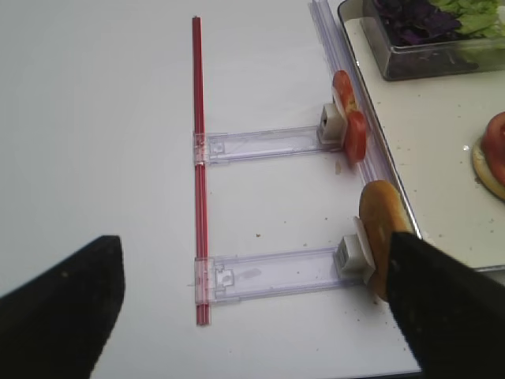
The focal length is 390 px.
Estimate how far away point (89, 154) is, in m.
0.409
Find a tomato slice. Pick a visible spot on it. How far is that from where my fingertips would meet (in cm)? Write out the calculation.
Where the fingertips would meet: pixel (256, 260), depth ≈ 12.1 cm
Tomato slice: pixel (355, 142), depth ≈ 35.2 cm
Forward = object depth - fingertip depth = 35.2 - 12.1 = 23.1 cm
Right of the fingertips ≈ 9.2 cm
Down from the fingertips ≈ -5.4 cm
Total distance = sqrt(forward^2 + right^2 + down^2) = sqrt(23.1^2 + 9.2^2 + (-5.4)^2) = 25.4 cm
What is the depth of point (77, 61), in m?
0.490
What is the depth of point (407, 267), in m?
0.096
